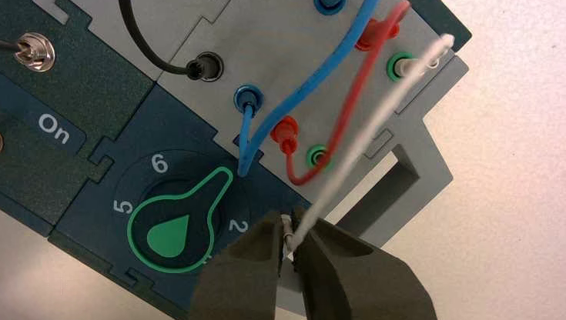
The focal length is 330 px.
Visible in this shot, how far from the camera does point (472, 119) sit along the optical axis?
254mm

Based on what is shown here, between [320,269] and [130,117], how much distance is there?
11.7 centimetres

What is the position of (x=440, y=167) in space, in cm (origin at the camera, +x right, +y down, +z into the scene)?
(8.0, 0.4, 17.0)

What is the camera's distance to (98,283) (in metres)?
0.281

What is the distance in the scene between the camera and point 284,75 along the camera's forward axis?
0.499 ft

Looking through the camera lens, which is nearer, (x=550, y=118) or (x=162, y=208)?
(x=162, y=208)

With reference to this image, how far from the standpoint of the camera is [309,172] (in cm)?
16.6

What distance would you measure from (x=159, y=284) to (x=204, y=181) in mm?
80

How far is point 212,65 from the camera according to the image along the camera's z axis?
143 millimetres

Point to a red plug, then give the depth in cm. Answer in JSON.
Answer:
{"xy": [283, 135], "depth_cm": 14.9}

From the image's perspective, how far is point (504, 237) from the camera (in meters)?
0.287

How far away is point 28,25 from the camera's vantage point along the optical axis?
13.9 cm

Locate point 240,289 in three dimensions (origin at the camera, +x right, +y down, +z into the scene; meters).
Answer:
(-0.009, 0.029, 0.072)

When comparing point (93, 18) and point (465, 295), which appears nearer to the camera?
point (93, 18)

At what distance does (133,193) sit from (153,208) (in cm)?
2.6

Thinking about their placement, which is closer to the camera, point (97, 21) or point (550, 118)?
point (97, 21)

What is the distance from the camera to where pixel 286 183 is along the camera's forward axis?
0.168 meters

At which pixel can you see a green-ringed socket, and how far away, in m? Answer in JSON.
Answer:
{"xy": [404, 68], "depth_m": 0.152}

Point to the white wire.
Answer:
[375,119]

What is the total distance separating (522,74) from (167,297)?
28.5cm
